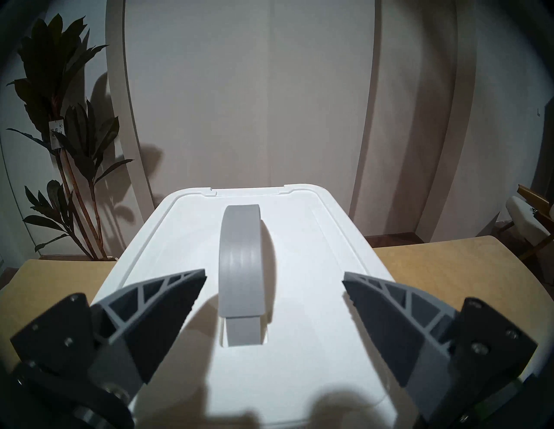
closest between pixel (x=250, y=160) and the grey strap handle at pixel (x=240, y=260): grey strap handle at pixel (x=240, y=260)
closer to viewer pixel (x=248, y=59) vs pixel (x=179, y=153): pixel (x=248, y=59)
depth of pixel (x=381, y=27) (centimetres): 100.6
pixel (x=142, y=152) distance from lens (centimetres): 120.9
